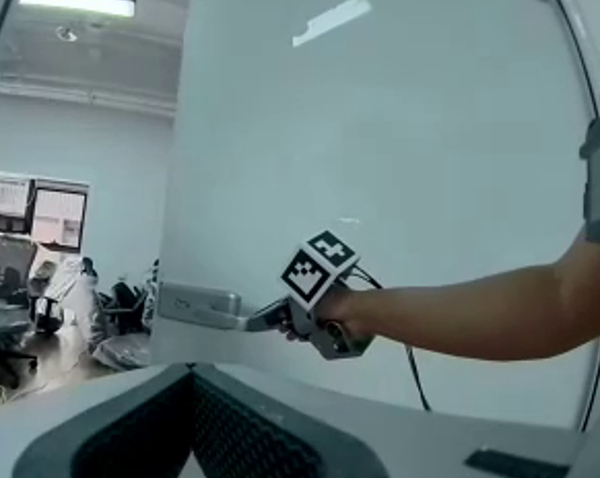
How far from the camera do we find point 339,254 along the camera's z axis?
16.48 inches

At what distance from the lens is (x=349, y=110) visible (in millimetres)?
652

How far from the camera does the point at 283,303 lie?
450 mm

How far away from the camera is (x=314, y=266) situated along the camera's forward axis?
40.5 cm

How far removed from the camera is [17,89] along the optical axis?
2.422 meters
